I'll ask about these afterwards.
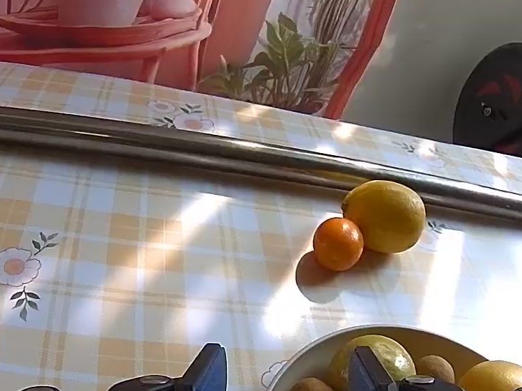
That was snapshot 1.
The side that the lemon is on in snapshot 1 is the right.
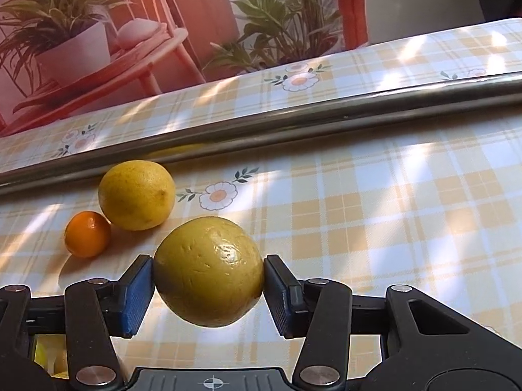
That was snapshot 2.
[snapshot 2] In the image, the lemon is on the left.
